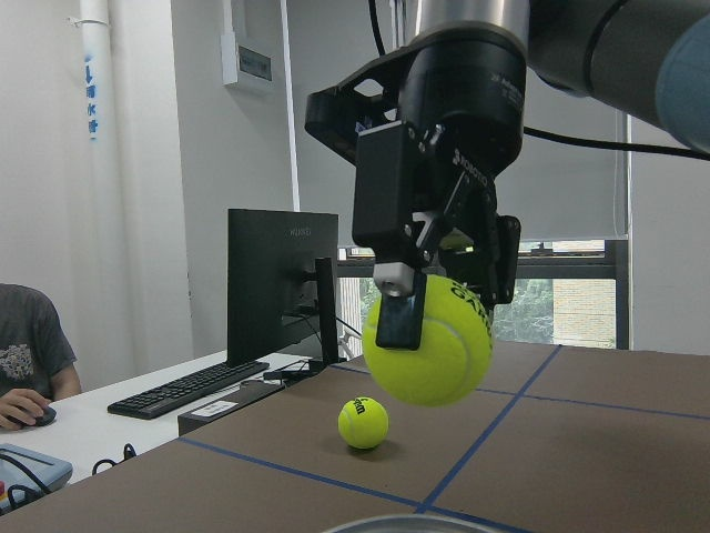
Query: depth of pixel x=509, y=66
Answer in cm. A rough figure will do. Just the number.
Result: 30
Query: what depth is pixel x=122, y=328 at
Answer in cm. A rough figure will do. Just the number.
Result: 244
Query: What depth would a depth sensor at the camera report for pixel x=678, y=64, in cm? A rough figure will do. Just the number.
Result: 30
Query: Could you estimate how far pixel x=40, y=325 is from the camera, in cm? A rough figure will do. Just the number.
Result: 155
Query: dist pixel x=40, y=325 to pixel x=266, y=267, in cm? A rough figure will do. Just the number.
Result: 89
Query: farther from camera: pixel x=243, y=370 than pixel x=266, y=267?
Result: yes
